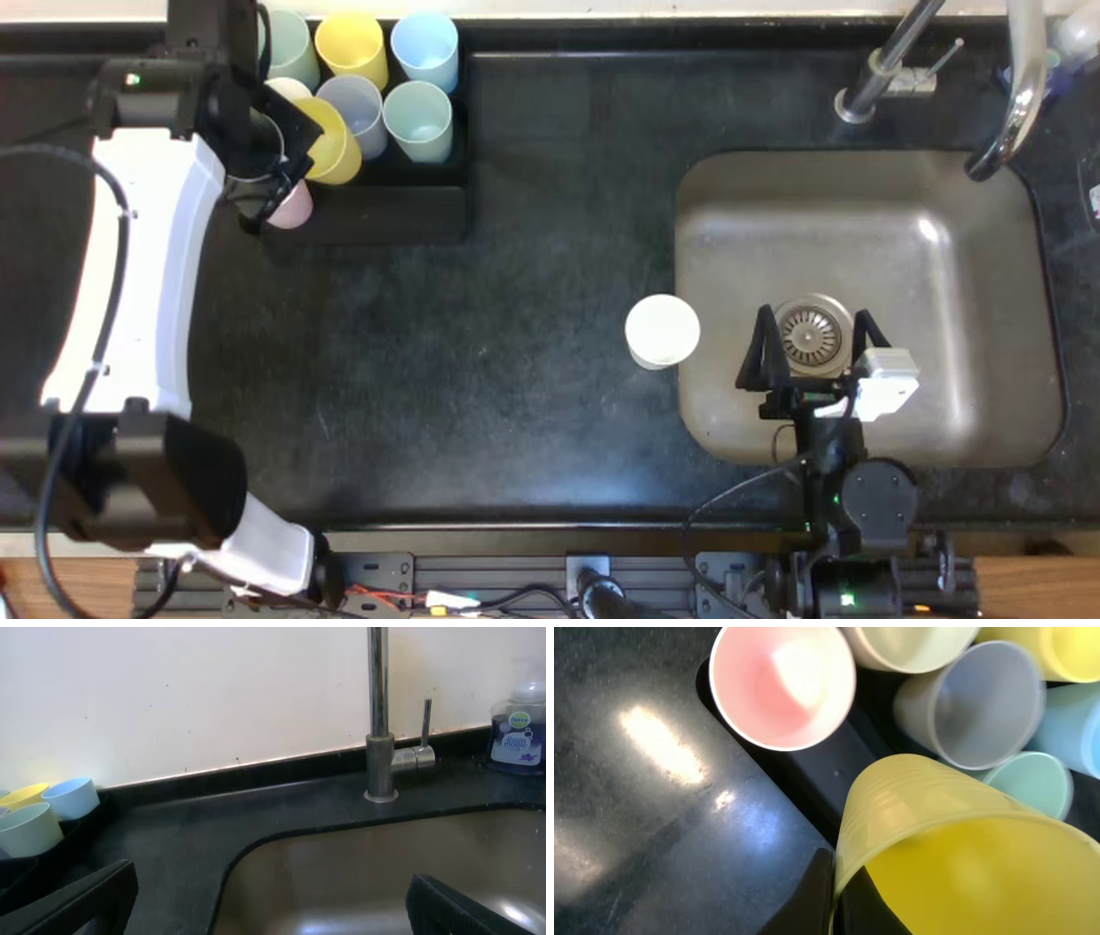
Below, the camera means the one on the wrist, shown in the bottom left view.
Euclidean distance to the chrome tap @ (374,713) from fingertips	0.34 metres
